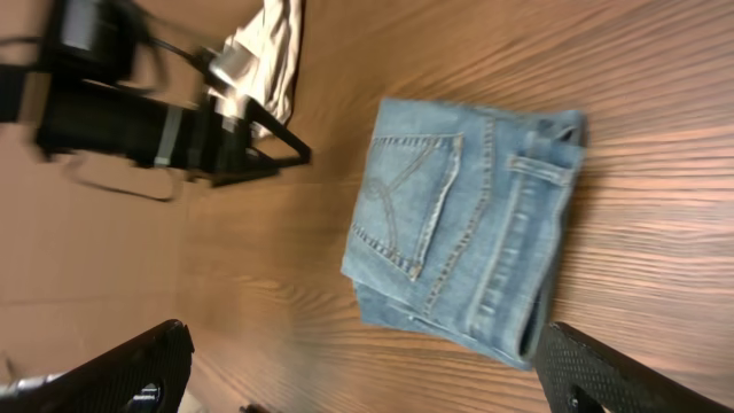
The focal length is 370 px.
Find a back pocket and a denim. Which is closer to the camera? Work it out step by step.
Back pocket: at (411, 170), depth ≈ 38.2 cm
Denim: at (450, 264), depth ≈ 32.7 cm
Depths: 32.7 < 38.2
Answer: denim
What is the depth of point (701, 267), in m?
0.25
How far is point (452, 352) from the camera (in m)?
0.37
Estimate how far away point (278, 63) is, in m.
0.66
